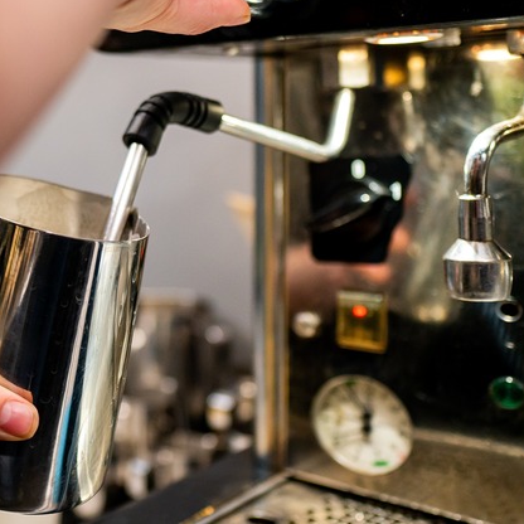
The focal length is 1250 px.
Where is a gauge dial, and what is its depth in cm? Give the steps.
Position in the image: (362, 425)
Edge pixels: (323, 386), (402, 462)
Size in the image = sqrt((402 - 323)^2 + (462 - 386)^2) = 110 px
True size ≈ 5.5 cm
Depth = focal length * true size / size in the image = 1250 * 5.5 / 110 = 62.5 cm
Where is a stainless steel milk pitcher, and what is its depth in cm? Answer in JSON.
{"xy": [19, 336], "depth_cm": 42.8}
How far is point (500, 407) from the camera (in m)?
0.571
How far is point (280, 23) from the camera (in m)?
0.487
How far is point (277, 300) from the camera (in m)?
0.657
